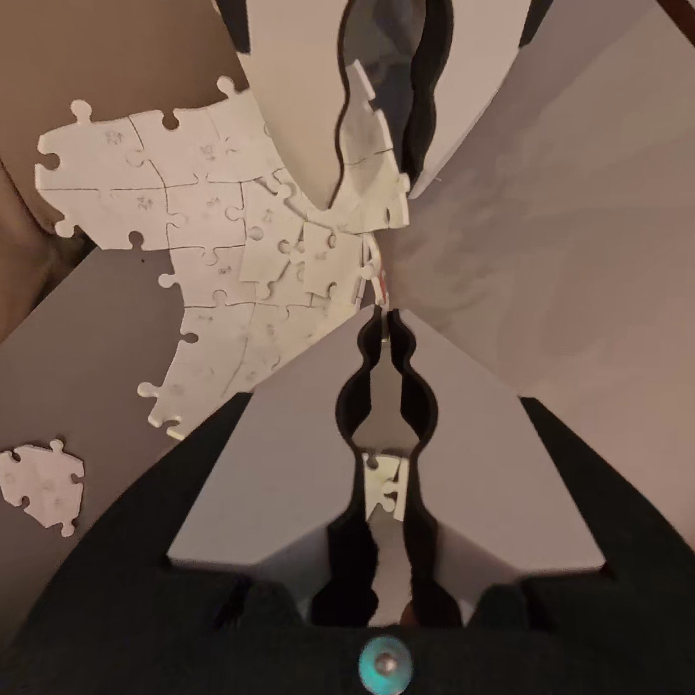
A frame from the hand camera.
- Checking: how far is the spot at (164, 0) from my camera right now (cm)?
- 22.6 centimetres.
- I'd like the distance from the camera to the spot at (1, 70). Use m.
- 0.245 metres.
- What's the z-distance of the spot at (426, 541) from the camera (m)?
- 0.070 metres.
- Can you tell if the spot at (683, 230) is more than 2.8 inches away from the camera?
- Yes.
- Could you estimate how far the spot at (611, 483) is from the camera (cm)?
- 7.2 centimetres.
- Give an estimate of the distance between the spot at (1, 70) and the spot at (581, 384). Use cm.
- 31.3 centimetres.
